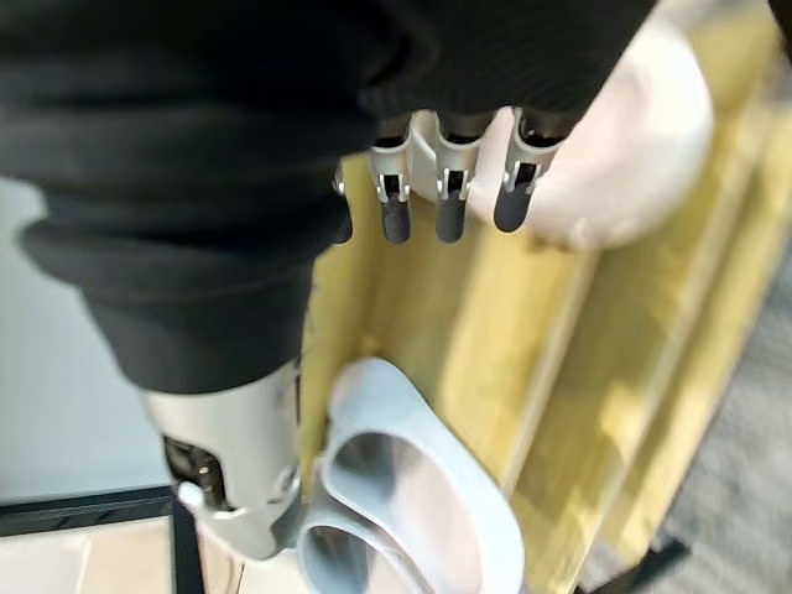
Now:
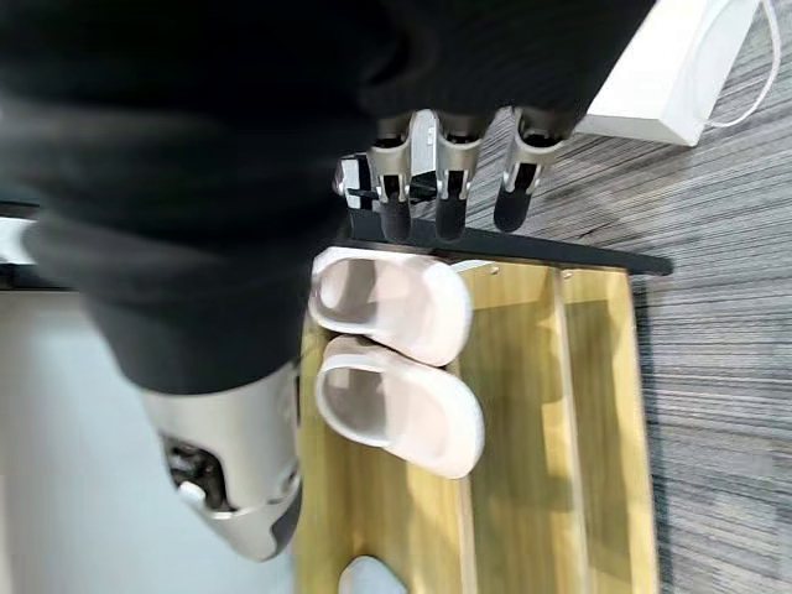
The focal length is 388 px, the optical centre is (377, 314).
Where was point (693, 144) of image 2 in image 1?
out of view
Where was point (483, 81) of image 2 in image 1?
on the gripper
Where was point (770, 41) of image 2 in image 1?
out of view
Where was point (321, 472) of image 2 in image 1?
[362, 224]
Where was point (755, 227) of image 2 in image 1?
out of view
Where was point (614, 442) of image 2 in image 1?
[706, 313]
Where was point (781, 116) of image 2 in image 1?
out of view
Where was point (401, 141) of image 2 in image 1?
on the gripper
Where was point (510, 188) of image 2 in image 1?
on the gripper
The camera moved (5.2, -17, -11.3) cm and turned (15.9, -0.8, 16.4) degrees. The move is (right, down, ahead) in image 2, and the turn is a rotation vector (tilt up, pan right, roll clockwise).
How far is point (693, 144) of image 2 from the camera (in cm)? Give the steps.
In image 1: out of view, so can't triangulate
Depth by eye ≈ 54.5 cm
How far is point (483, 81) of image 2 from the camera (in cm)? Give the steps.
In image 1: it moves with the camera, so can't triangulate
Depth by eye ≈ 6.3 cm
